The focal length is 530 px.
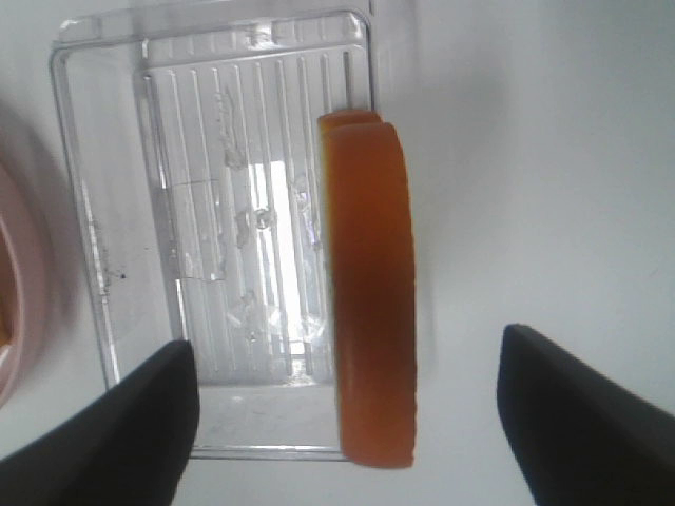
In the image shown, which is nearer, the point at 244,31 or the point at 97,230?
the point at 244,31

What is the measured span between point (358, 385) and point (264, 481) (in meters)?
0.209

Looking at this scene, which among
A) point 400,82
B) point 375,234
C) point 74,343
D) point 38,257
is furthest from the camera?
point 74,343

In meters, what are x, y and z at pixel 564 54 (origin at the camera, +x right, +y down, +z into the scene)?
(0.099, -0.078, 0.232)

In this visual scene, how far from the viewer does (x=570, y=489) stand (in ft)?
0.292

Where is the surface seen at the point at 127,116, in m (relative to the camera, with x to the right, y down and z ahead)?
(-0.107, -0.060, 0.271)

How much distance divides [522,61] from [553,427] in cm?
18.5

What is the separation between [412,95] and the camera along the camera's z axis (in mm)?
246

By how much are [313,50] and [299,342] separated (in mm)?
147

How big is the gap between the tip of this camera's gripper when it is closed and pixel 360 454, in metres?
0.031

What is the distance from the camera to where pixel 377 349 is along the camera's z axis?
0.403 ft

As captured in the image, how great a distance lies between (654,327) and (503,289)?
0.070 metres

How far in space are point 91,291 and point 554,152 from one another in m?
0.250

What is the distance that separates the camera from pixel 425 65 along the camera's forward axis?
243mm

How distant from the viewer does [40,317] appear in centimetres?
28.0

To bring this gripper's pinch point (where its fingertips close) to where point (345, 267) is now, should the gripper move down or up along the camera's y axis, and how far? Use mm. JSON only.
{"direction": "up", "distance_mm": 23}

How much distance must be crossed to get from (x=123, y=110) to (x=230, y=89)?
5.8 cm

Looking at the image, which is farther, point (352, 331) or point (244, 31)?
point (244, 31)

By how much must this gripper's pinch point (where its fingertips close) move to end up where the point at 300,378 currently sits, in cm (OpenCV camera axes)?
(-2.0, 4.7, 16.4)

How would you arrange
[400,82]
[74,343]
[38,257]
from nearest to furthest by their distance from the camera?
1. [400,82]
2. [38,257]
3. [74,343]

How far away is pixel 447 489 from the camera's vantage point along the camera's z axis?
283 mm

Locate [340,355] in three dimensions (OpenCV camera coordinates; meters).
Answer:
(0.001, 0.029, 0.126)

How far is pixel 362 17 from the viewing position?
243mm

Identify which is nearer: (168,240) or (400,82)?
(400,82)

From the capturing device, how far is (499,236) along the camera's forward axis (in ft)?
0.826

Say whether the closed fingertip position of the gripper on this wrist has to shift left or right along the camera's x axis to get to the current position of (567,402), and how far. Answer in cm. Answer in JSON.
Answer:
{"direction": "right", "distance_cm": 3.8}

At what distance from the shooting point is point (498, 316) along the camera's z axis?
259 millimetres
